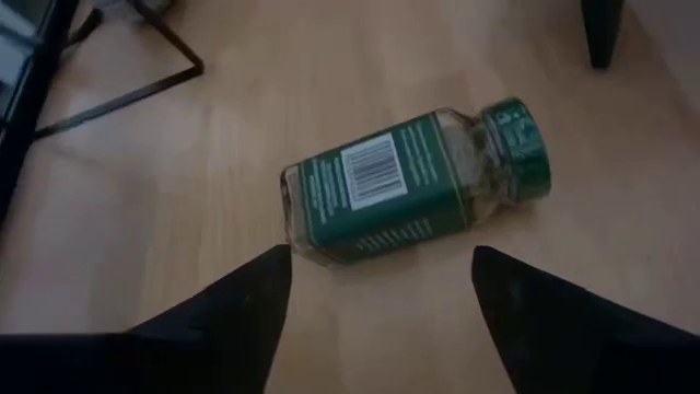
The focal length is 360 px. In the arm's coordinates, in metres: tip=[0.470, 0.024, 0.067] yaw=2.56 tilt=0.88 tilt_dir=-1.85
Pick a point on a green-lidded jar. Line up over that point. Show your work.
Green-lidded jar: pixel (395, 190)
Where the gripper would land: (420, 301)
Error right in the picture ≈ 0.002 m
Error up in the picture ≈ 0.032 m
Picture right, in the arm's axes = (cos(yaw), sin(yaw)) = (cos(2.56), sin(2.56)) = (-0.836, 0.549)
Picture up, in the arm's axes = (-sin(yaw), cos(yaw)) = (-0.549, -0.836)
Move = error right · picture right + error up · picture up = 0.002 · (-0.836, 0.549) + 0.032 · (-0.549, -0.836) = (-0.019, -0.026) m
Goal = tip + move = (0.470, 0.024) + (-0.019, -0.026) = (0.451, -0.002) m
Length of the move = √((-0.019)² + (-0.026)²) = 0.032 m
Lined up already (within 0.02 m)? 0.032 ≥ 0.02, so no
